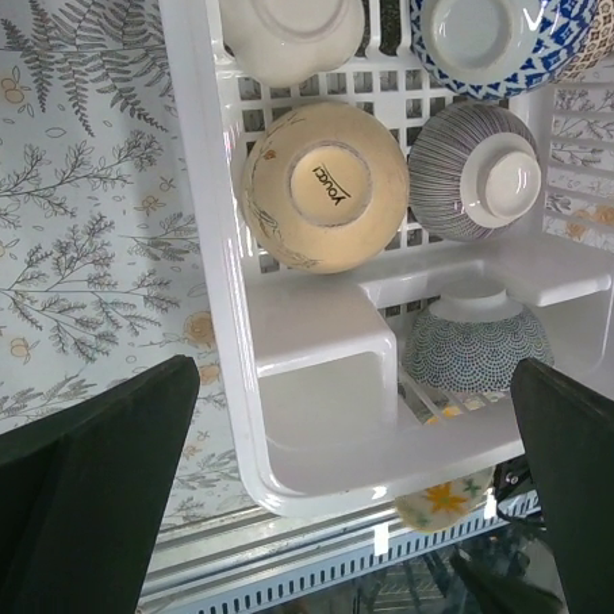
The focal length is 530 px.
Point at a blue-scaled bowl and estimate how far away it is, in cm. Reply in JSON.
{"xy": [495, 29], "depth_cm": 29.1}
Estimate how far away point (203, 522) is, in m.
0.46
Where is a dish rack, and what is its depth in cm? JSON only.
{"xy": [327, 437], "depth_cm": 34.6}
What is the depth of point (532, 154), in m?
0.39
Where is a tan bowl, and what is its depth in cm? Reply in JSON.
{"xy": [325, 181], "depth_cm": 30.1}
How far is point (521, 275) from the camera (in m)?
0.41
